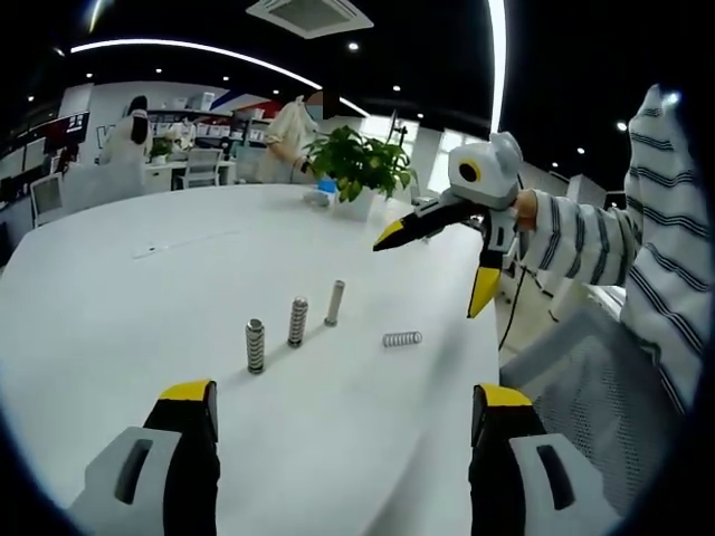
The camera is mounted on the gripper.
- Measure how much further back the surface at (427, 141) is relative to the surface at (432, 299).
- 4.309 m
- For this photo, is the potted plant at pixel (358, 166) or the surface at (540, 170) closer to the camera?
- The potted plant at pixel (358, 166)
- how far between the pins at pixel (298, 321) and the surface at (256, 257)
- 0.230 m
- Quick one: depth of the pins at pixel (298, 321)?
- 0.225 m
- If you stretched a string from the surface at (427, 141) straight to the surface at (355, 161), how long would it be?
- 5.259 m
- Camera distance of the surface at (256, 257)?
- 0.405 m
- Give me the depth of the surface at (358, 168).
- 0.718 m
